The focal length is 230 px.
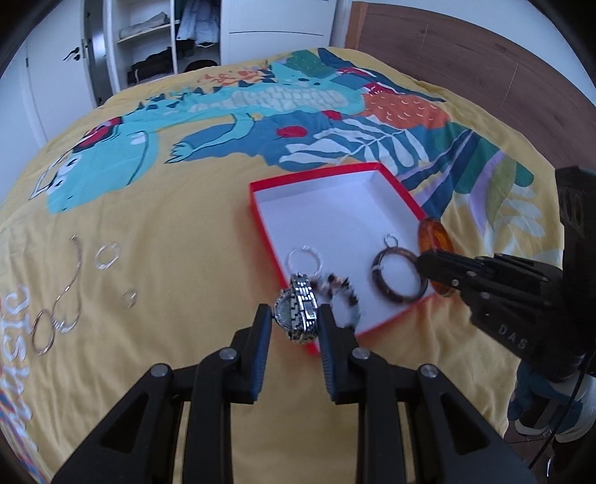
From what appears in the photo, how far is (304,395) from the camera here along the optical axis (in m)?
0.18

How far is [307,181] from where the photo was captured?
29.9cm

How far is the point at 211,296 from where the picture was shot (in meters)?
0.22

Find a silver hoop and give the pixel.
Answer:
(304, 258)

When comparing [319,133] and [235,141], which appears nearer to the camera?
[235,141]

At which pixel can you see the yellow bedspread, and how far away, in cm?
[194,208], 28.6 cm

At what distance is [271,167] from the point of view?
339 mm

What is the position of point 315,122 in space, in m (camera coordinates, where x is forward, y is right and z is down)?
(0.442, 0.045, -0.280)

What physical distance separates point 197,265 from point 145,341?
0.10m

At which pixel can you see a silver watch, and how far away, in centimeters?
[298,315], 11.4 centimeters

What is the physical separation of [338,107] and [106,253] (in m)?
0.61

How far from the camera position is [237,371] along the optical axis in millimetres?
74

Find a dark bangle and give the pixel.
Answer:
(398, 277)

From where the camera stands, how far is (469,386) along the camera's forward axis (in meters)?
0.18

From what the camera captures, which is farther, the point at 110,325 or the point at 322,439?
the point at 110,325

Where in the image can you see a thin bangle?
(43,331)

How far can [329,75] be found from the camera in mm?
645

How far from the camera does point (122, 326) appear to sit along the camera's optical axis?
0.622 ft

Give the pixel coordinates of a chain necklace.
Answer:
(79, 261)

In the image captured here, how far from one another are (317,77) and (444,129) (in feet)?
1.71

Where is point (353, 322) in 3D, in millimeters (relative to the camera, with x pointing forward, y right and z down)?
(222, 60, 74)

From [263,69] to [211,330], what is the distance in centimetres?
97.2

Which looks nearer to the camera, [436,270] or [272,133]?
[436,270]
